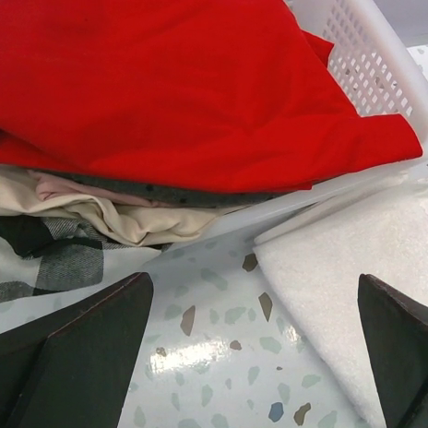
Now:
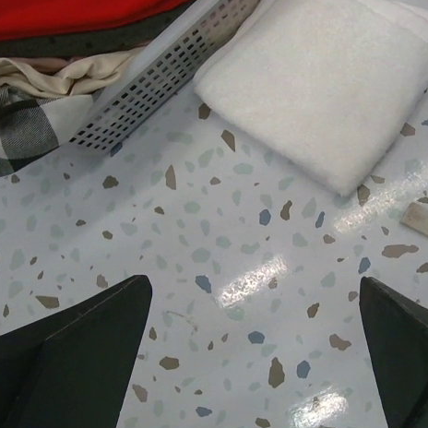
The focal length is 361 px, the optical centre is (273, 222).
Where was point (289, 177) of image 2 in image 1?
[316, 375]
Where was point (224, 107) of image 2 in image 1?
[279, 281]
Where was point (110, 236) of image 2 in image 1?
hidden
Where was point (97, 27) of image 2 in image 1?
[201, 190]
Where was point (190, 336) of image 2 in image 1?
out of view
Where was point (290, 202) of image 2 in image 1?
[308, 405]
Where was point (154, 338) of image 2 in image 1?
out of view
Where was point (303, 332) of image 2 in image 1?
out of view
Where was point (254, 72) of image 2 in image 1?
[321, 258]
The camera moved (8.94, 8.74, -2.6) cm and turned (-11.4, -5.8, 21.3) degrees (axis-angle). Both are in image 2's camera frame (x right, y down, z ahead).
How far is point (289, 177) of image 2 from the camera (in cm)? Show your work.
Match in image 1: (316, 375)
Lens distortion: small
Without the rotation = (316, 375) rotated by (11.4, 5.8, -21.3) degrees = (388, 269)
Parallax in x = 388 - 289 = 99 px
Pixels from centre = 388 - 273 = 115 px
Depth = (focal length × move right - pixels from centre × move ahead) / parallax = (361 × 8.94 - 115 × (-2.6)) / 99 = (3227.34 - (-299)) / 99 = 3526.34 / 99 = 35.6 cm
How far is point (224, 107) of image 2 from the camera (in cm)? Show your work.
Match in image 1: (279, 281)
Lens distortion: small
Without the rotation = (279, 281) rotated by (11.4, 5.8, -21.3) degrees = (323, 197)
Parallax in x = 323 - 224 = 99 px
Pixels from centre = 323 - 273 = 50 px
Depth = (focal length × move right - pixels from centre × move ahead) / parallax = (361 × 8.94 - 50 × (-2.6)) / 99 = (3227.34 - (-130)) / 99 = 3357.34 / 99 = 33.9 cm
